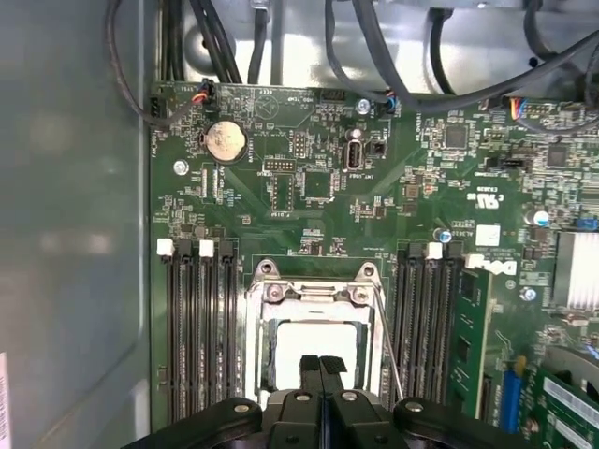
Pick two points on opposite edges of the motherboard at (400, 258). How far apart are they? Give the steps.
Actual size ~ 23.9 cm
Edges: (154, 257), (592, 259)
Apparent size = sqrt((592 - 154)**2 + (259 - 257)**2) = 438 px
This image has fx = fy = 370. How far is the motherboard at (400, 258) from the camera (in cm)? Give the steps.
Distance = focal length * actual size / apparent size = 370 * 23.9 / 438 = 20.2 cm
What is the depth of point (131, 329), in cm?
18.4
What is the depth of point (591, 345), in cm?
21.6
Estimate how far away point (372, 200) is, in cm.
20.2
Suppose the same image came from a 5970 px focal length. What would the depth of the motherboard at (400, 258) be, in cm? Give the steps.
Distance = focal length * actual size / apparent size = 5970 * 23.9 / 438 = 325.8 cm
